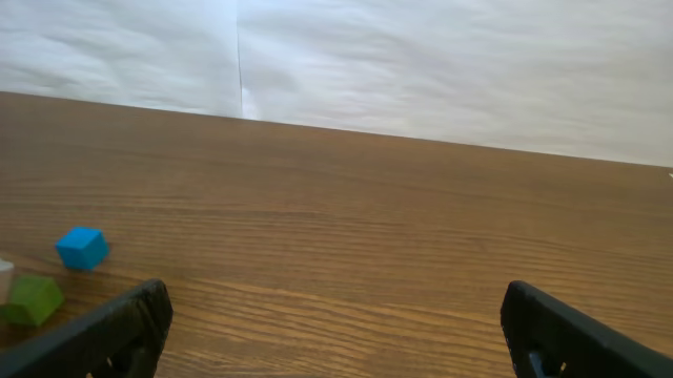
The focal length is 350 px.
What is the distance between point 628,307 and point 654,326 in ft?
0.072

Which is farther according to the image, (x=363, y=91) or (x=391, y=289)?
(x=363, y=91)

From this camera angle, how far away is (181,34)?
0.577m

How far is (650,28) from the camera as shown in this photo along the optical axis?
0.503 meters

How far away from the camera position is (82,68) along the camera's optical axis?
2.067 ft

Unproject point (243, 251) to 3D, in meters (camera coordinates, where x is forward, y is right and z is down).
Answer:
(0.353, -0.094, 0.061)

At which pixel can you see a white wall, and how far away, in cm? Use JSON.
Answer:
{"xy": [422, 63], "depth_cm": 56.2}

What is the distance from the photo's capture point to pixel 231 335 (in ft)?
0.888

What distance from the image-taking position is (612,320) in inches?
12.36

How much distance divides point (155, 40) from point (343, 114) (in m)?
0.348

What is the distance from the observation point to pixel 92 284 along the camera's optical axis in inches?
11.89

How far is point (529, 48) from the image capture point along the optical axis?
533 mm

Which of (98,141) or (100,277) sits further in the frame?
(98,141)

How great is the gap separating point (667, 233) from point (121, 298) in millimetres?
598

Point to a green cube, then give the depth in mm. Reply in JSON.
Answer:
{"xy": [31, 299], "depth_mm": 254}

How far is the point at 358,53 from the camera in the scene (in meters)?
0.563

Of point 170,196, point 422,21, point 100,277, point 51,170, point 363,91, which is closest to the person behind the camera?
point 100,277

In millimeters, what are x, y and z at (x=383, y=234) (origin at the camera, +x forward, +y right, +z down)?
(394, 55, 48)

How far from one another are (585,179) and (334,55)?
455 millimetres
